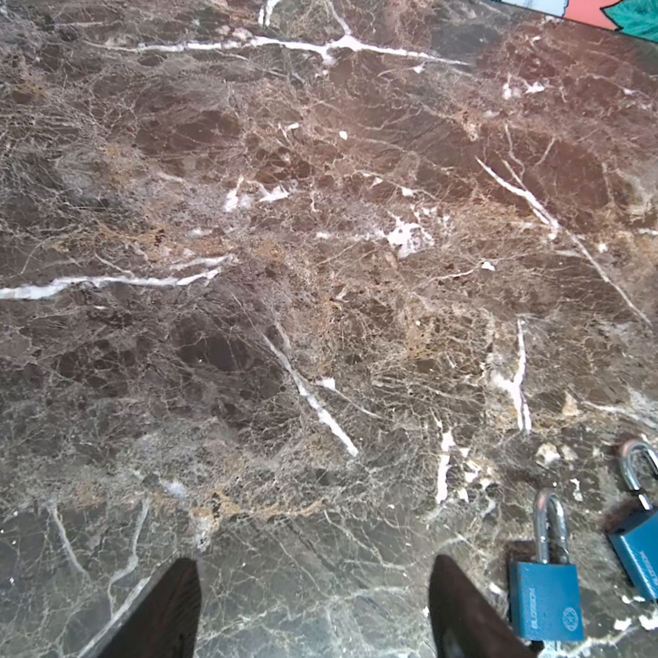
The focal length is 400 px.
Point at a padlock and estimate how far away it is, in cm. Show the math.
Pixel: (545, 610)
Opposite edges: (510, 570), (571, 564)
Apparent size = sqrt((571 - 510)^2 + (570 - 564)^2) = 61 px
Actual size: about 3.5 cm
Distance = focal length * actual size / apparent size = 400 * 3.5 / 61 = 23.0 cm
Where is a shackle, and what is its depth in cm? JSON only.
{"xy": [545, 498], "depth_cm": 24.4}
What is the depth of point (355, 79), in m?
0.312
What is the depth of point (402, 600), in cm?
21.6
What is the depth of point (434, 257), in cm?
27.9
